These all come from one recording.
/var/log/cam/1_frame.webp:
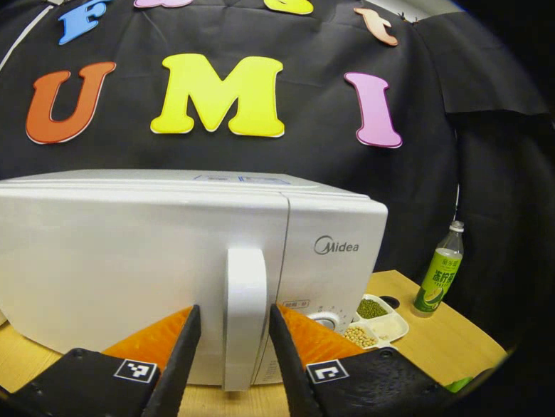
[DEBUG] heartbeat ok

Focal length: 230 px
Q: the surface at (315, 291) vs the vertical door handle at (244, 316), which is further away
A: The surface at (315, 291) is the farther one.
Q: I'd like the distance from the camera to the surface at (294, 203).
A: The depth is 12.6 centimetres.
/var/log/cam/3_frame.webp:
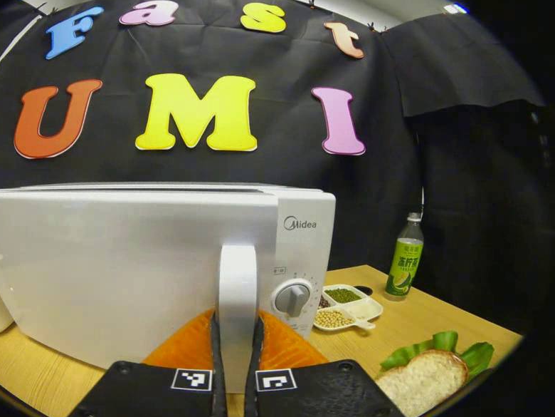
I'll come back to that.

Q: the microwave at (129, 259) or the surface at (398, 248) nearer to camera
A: Should be the microwave at (129, 259).
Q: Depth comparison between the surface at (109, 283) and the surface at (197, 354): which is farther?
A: My answer is the surface at (109, 283).
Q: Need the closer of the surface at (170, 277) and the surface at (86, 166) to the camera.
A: the surface at (170, 277)
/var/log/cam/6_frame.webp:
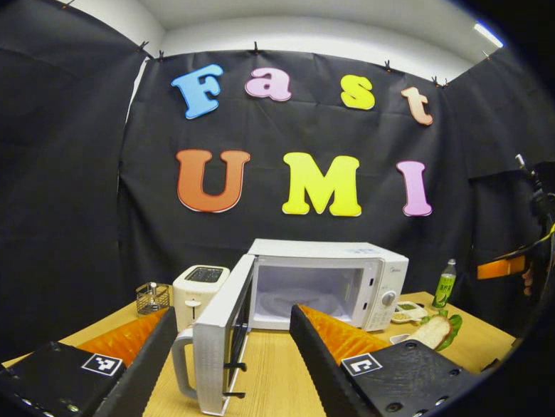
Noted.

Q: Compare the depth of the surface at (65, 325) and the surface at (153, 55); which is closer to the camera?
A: It looks like the surface at (65, 325) is nearer.
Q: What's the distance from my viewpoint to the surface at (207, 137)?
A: It's roughly 87.8 centimetres from the lens.
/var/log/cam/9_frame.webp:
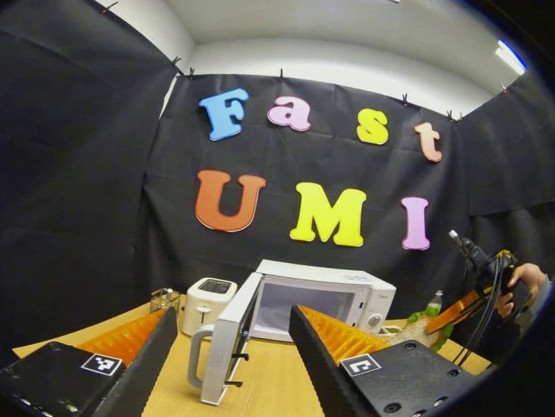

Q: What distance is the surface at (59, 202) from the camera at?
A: Maybe 50.2 centimetres.
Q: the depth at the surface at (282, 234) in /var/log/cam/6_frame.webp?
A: Its depth is about 88.0 centimetres.
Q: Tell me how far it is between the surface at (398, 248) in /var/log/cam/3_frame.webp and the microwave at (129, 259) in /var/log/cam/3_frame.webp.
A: Roughly 44.7 centimetres.
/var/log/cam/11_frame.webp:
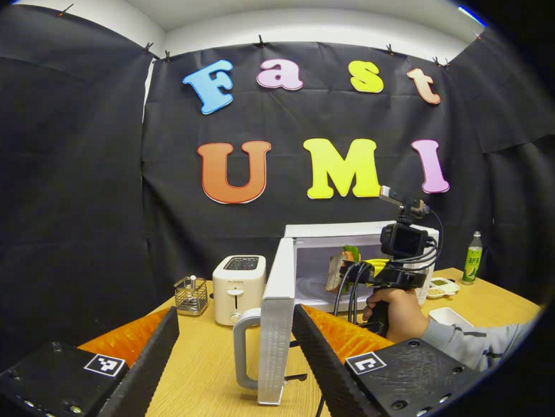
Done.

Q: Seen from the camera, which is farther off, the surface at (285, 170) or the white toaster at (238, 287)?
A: I'd go with the surface at (285, 170).
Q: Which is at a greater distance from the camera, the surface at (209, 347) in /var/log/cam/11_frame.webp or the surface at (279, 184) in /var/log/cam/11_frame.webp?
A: The surface at (279, 184) in /var/log/cam/11_frame.webp is the farther one.
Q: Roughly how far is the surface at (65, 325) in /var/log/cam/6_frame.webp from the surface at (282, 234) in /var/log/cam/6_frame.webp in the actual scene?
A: ~96.9 centimetres
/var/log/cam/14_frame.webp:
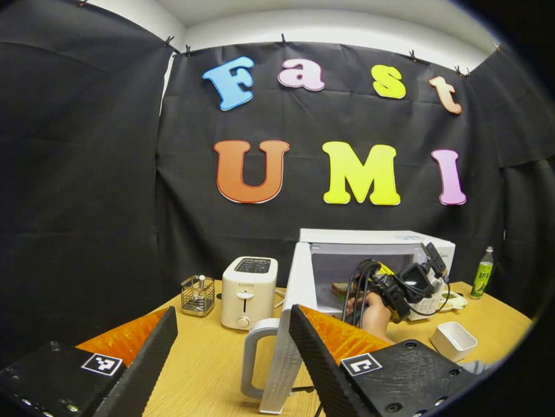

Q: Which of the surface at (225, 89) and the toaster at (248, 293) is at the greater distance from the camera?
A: The more distant is the surface at (225, 89).
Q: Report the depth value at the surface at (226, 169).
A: Somewhere near 88.2 centimetres.
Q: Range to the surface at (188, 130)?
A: 88.4 centimetres, roughly.
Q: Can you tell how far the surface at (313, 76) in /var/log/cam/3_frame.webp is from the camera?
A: It's about 65.8 centimetres away.
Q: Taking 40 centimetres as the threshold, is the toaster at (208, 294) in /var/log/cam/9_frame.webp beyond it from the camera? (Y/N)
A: Y
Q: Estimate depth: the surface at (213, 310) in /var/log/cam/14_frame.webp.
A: The depth is 53.7 centimetres.
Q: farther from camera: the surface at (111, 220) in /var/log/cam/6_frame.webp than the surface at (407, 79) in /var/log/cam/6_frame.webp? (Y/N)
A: N
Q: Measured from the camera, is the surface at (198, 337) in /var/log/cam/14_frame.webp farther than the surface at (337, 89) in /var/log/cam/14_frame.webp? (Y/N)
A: N
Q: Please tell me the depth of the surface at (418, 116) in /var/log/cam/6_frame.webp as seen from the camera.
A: 95.7 centimetres, roughly.
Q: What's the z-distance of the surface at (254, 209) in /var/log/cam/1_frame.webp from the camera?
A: About 12.1 centimetres.
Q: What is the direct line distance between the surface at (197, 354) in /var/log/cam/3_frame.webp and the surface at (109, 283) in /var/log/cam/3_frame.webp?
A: It comes to 9.2 centimetres.
